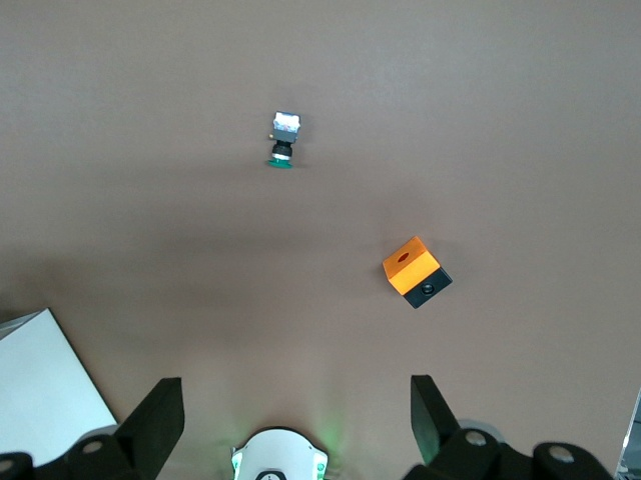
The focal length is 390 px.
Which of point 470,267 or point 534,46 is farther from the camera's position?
point 470,267

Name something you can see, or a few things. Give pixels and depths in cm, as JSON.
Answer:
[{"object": "block", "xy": [417, 273], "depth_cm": 56.2}, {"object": "button", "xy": [282, 139], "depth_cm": 55.9}]

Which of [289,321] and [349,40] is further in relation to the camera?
[289,321]

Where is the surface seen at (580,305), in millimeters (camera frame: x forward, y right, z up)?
(659, 442, -110)

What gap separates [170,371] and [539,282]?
673mm

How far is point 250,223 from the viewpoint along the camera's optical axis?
0.625 metres

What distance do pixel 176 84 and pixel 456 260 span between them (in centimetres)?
51.1

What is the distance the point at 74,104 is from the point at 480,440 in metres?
0.677

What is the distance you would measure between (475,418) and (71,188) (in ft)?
2.700

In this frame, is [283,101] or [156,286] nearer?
[283,101]

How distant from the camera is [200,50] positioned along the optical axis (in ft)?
1.793

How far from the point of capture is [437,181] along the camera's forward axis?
1.963ft

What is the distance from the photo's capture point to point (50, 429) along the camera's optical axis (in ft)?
1.963

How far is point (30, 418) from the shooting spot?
57.3cm

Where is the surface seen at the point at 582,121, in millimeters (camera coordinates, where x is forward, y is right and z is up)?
(565, 382, 177)

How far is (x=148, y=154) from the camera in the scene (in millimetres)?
594

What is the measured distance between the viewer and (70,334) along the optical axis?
2.282ft

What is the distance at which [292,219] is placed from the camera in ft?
2.041
